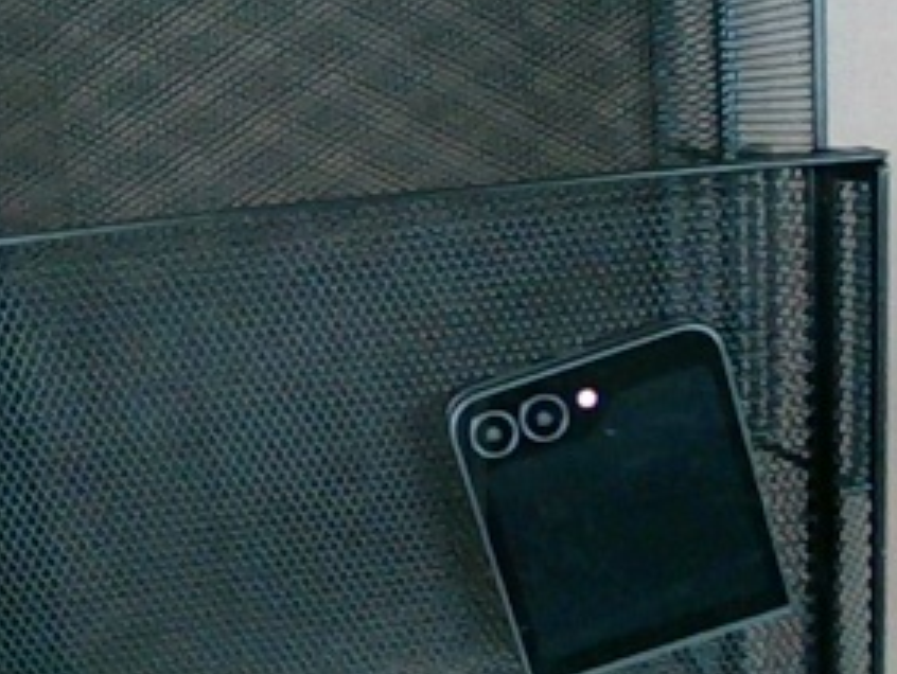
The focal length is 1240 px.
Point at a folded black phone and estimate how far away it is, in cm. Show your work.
Location: (621, 500)
Opposite edges: (577, 360), (667, 645)
Span in pixels = sqrt((667 - 577)^2 + (645 - 360)^2) = 299 px
Physical span ≈ 8.0 cm
Depth = focal length * physical span / span in pixels = 1240 * 8.0 / 299 = 33.2 cm
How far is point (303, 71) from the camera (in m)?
0.420
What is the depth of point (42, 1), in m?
0.410
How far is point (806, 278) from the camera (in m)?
0.321
